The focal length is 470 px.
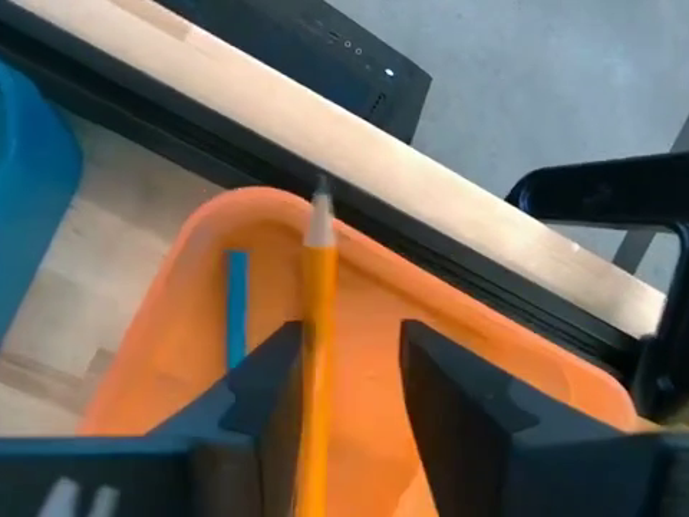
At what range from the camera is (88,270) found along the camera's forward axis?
0.155 m

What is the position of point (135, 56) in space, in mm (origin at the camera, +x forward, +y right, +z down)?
(146, -68, -65)

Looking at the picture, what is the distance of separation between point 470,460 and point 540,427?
14 mm

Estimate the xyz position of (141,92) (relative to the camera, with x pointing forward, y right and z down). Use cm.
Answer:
(13.5, -6.1, -5.0)

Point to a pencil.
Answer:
(316, 310)

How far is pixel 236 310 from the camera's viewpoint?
0.162m

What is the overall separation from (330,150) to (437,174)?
1.54 inches

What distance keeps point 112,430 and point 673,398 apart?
0.653ft

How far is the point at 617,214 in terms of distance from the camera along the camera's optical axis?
21.2 centimetres

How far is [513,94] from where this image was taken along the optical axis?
101.5cm

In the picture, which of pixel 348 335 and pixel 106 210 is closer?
pixel 106 210

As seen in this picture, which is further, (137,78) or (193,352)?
(193,352)

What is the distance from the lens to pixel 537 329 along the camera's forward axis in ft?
0.570

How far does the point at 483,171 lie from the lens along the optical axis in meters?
1.013

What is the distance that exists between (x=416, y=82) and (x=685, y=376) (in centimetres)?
44.5

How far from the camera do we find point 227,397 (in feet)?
0.219

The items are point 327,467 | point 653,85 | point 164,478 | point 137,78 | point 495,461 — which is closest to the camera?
point 164,478

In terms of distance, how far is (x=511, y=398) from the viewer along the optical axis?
0.070m
